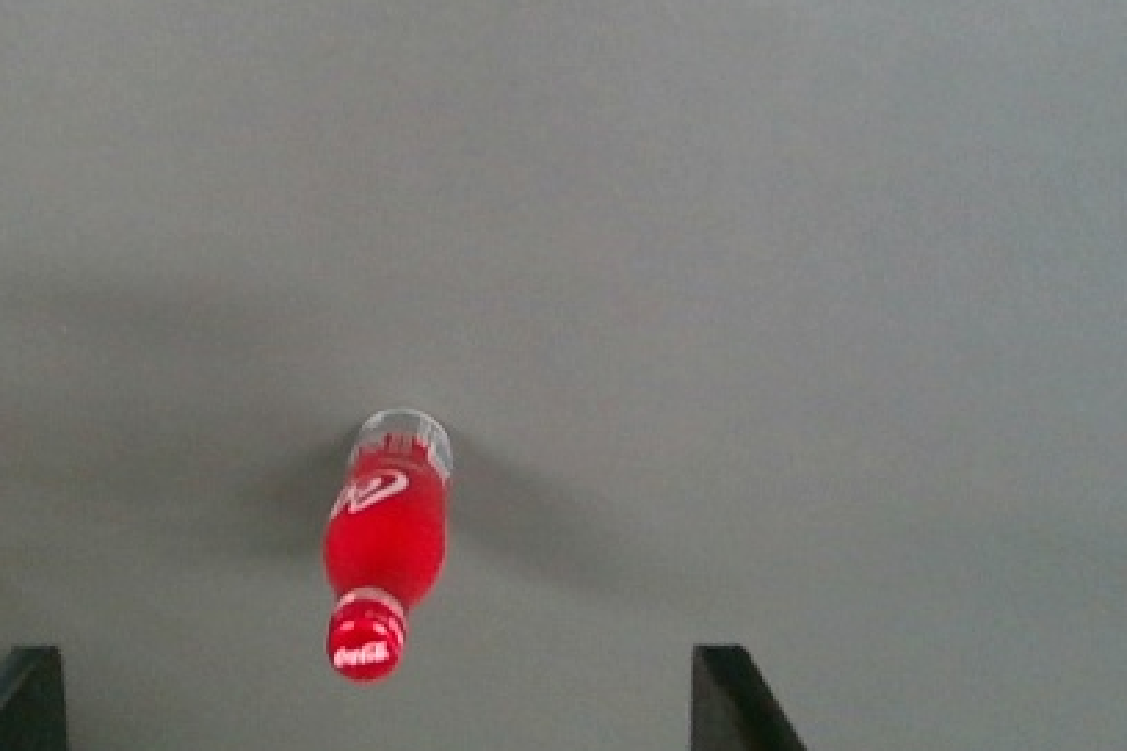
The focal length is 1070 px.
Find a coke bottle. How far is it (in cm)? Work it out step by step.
Location: (385, 523)
Opposite edges: (326, 531), (444, 560)
Apparent size = √((444 − 326)² + (560 − 531)²) = 122 px
True size ≈ 5.1 cm
Distance from the camera = focal length × true size / apparent size = 1070 × 5.1 / 122 = 44.7 cm
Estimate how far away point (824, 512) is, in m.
0.561
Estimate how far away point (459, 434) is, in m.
0.559
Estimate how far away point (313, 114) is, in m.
0.521
